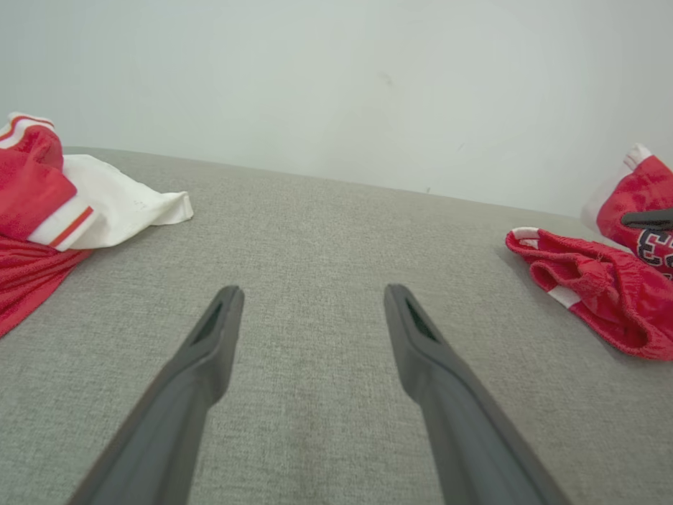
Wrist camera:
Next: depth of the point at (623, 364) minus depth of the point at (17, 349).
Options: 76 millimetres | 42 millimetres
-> 76 millimetres
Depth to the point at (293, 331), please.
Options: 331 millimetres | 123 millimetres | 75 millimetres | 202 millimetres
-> 202 millimetres
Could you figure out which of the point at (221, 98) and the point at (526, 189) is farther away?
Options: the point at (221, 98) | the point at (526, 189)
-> the point at (526, 189)
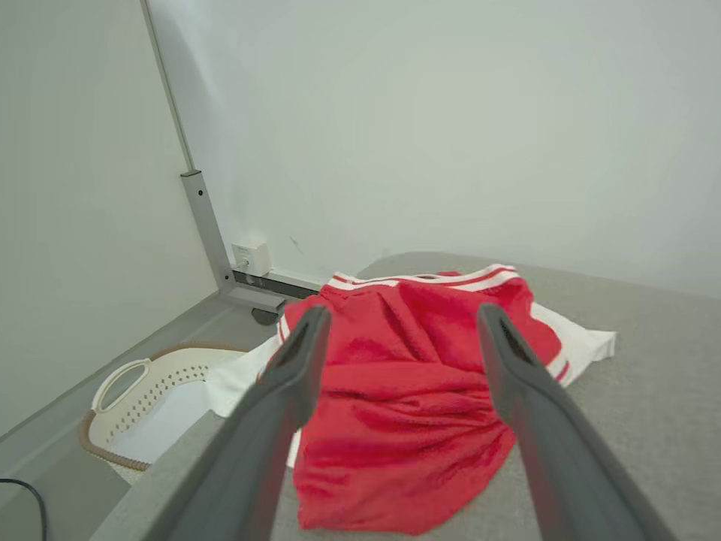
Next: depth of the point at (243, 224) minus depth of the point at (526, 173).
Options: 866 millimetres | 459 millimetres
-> 459 millimetres
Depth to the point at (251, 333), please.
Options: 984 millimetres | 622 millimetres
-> 984 millimetres
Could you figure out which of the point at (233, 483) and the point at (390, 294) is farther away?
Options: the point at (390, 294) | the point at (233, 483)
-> the point at (390, 294)
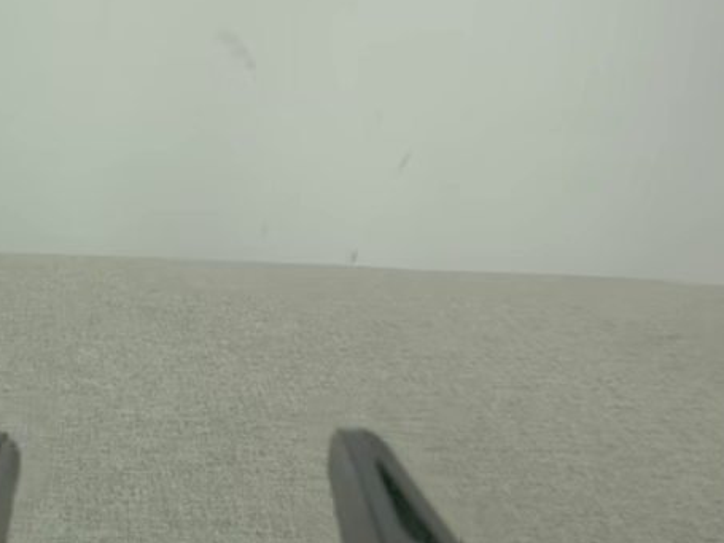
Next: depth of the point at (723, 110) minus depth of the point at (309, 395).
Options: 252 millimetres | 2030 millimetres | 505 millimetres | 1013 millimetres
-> 505 millimetres
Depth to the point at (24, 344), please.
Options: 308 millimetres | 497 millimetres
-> 308 millimetres
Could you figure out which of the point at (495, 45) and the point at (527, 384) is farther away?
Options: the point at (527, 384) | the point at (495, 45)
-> the point at (495, 45)
